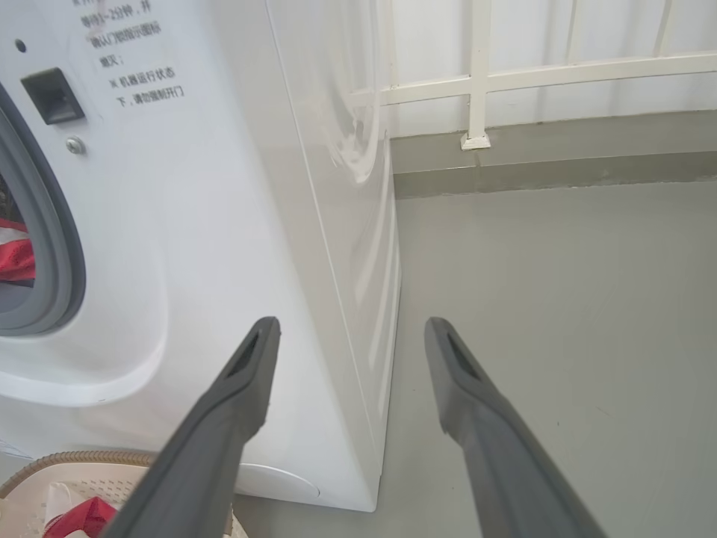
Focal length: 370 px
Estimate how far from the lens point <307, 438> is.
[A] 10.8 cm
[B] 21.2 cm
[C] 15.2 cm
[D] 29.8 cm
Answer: [D]
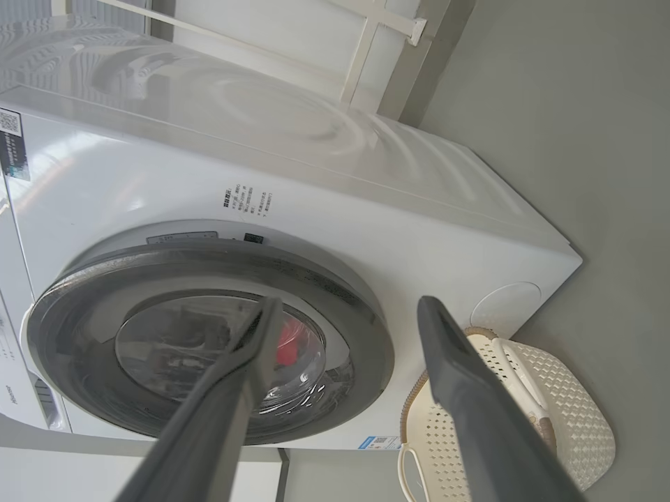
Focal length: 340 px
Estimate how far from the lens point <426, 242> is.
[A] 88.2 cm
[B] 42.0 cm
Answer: [B]
